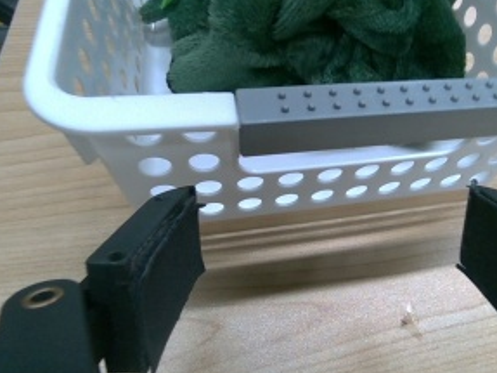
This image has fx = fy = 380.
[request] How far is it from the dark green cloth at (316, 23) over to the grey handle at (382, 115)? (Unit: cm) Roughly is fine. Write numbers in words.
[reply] eight centimetres
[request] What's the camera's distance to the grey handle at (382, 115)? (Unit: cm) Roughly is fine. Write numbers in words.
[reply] nine centimetres
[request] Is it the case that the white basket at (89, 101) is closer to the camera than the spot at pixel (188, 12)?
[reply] yes
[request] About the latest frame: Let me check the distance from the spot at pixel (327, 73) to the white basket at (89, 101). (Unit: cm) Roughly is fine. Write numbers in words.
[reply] ten centimetres
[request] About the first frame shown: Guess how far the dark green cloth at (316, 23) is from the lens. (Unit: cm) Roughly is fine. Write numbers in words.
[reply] sixteen centimetres
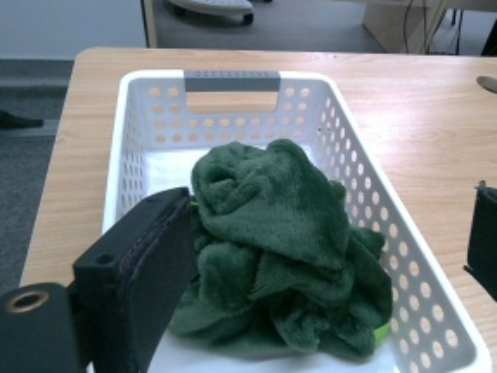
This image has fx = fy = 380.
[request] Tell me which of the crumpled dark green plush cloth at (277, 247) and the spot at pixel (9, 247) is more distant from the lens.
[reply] the spot at pixel (9, 247)
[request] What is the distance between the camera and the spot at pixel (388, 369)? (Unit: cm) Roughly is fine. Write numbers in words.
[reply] twenty-three centimetres
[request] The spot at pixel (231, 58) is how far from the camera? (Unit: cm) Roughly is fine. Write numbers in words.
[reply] forty-eight centimetres
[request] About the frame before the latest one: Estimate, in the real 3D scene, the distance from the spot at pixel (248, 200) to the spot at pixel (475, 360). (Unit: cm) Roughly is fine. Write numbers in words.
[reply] ten centimetres
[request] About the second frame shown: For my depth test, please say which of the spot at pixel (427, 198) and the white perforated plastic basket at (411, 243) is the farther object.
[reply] the spot at pixel (427, 198)
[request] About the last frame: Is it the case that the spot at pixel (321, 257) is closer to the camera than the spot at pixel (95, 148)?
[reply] yes
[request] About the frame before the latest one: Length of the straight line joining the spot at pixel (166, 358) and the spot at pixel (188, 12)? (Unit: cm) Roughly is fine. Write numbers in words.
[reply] fifteen centimetres
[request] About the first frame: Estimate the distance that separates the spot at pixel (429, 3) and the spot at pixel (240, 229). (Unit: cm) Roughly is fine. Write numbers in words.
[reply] thirteen centimetres
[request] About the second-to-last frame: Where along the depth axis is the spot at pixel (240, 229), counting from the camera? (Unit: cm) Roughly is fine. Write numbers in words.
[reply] sixteen centimetres
